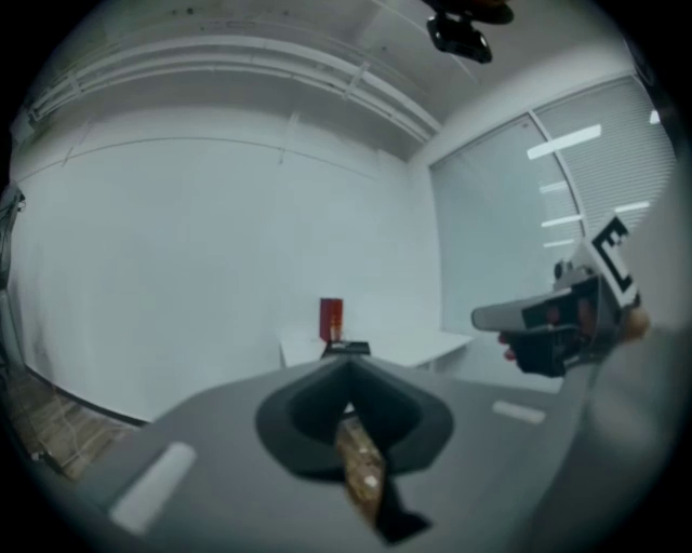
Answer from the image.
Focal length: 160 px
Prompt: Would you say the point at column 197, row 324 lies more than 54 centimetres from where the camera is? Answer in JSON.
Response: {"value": true}

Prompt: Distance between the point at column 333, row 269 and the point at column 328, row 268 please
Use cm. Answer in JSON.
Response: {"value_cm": 4.1}

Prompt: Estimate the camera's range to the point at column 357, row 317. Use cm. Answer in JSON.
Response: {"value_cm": 119.3}

